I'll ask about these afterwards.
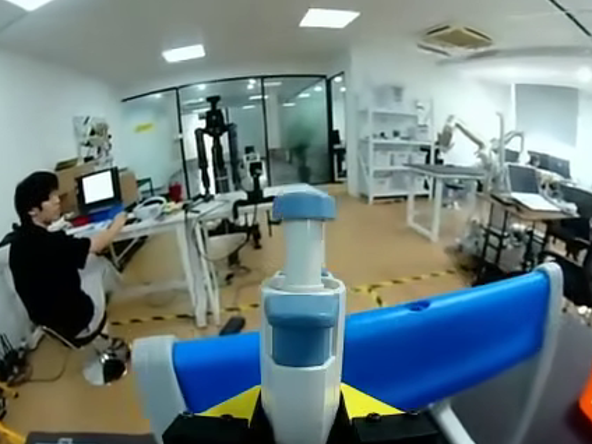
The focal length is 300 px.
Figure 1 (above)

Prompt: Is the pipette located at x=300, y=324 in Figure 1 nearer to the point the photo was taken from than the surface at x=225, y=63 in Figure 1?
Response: yes

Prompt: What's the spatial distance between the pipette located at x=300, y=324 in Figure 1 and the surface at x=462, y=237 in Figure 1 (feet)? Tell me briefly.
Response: Just about 10 ft.

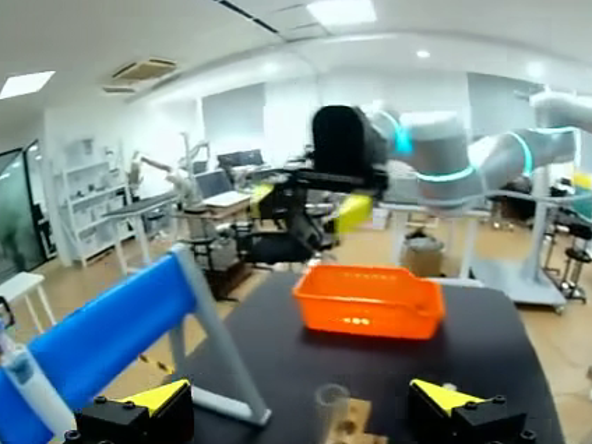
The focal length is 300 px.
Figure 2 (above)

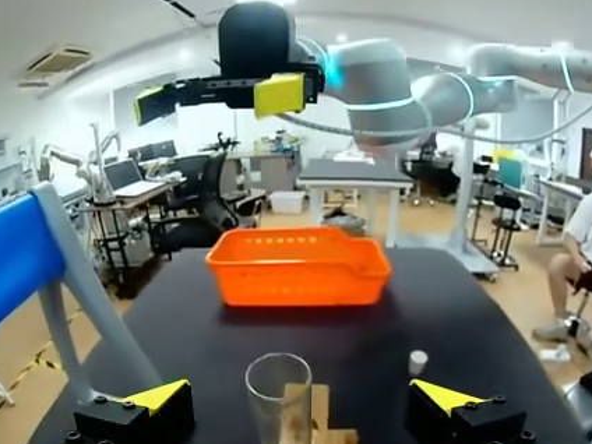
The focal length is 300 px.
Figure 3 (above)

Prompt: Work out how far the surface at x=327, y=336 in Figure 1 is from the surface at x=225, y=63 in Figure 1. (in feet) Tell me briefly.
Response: About 19 ft.

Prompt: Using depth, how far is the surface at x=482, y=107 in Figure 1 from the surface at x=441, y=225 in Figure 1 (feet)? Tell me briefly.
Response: About 11 ft, straight-line.

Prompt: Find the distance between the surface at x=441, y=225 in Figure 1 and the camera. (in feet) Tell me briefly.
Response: About 11 ft.

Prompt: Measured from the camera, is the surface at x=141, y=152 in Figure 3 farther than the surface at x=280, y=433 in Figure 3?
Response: yes

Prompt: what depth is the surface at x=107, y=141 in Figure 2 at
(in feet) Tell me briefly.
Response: About 14 ft from the camera.

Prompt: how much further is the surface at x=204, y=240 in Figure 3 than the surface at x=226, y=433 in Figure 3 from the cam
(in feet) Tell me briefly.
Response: Close to 5 ft.

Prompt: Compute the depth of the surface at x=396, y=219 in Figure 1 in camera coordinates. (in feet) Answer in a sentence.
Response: The camera is 12 ft from the surface at x=396, y=219 in Figure 1.

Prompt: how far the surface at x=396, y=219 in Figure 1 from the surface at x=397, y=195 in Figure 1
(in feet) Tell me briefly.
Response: Around 4 ft, point to point.

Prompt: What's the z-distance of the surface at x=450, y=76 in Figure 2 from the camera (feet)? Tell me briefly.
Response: Depth: 14 ft.

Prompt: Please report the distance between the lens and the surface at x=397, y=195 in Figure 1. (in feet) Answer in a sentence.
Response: It's roughly 15 ft from the lens.

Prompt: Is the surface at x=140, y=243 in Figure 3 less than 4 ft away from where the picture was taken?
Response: no

